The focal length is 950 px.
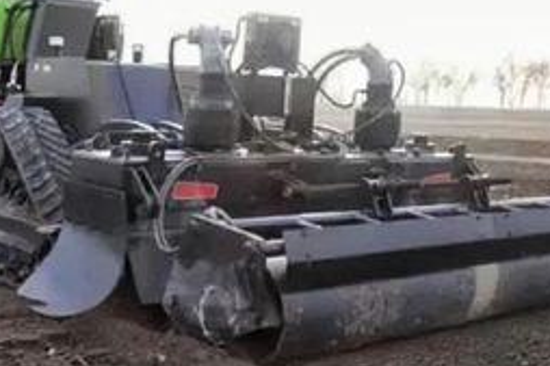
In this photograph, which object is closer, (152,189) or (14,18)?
(152,189)

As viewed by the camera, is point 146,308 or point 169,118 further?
point 169,118

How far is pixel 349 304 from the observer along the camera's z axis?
4.38 metres

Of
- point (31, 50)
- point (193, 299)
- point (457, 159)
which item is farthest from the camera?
point (31, 50)

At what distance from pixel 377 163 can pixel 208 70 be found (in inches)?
47.4

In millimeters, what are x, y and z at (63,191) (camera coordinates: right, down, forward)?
(-1156, 48, 5183)

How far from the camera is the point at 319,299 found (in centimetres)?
427

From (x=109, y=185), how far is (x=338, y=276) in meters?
1.28

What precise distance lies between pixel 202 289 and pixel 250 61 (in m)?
2.13

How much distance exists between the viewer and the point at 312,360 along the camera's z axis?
436 cm

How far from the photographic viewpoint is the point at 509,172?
54.3ft

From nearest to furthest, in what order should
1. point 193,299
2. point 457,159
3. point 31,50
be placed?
point 193,299 < point 457,159 < point 31,50

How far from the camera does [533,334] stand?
500cm

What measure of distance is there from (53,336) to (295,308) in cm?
132

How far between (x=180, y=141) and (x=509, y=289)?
1968 mm

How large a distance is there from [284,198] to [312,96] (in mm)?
1110

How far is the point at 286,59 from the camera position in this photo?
615 centimetres

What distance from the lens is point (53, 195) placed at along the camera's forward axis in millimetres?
5396

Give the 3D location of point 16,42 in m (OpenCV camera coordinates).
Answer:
(-2.03, -1.10, 7.51)

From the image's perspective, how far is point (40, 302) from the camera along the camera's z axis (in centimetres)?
500

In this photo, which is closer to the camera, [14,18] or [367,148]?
[367,148]

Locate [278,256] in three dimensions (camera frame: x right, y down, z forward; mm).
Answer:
(14, 322, 4139)

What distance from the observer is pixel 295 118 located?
20.2 ft
